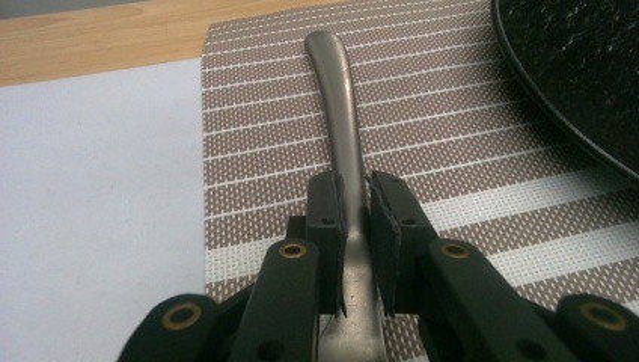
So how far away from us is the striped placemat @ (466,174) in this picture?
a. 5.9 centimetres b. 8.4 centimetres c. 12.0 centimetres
c
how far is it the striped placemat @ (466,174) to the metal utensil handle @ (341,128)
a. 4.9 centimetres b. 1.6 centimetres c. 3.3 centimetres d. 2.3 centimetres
a
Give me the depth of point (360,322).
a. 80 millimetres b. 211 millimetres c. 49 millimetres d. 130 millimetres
a
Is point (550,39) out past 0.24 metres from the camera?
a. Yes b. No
b
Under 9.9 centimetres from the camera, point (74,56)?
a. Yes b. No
b
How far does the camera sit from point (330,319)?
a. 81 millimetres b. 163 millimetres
a
